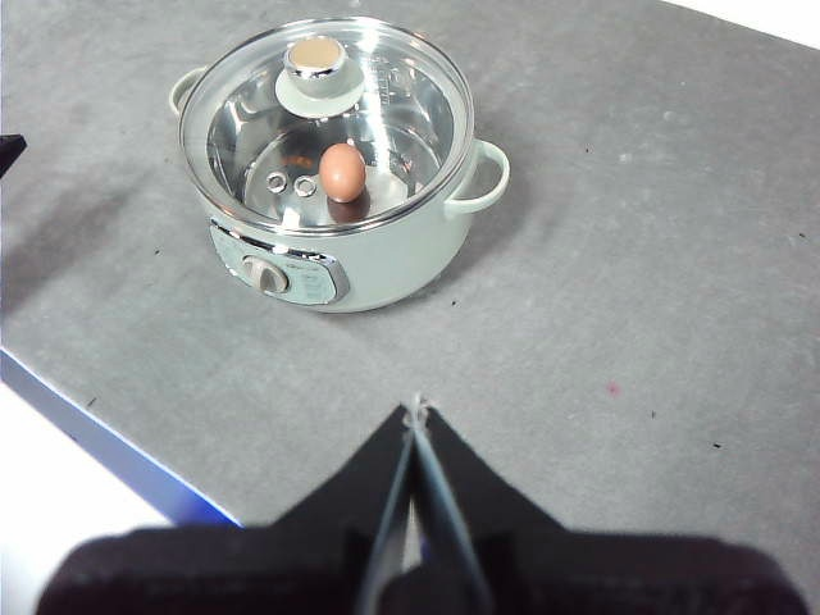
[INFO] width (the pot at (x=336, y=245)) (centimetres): 23.7
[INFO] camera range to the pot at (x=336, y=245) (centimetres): 42.6
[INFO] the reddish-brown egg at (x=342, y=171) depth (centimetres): 49.6
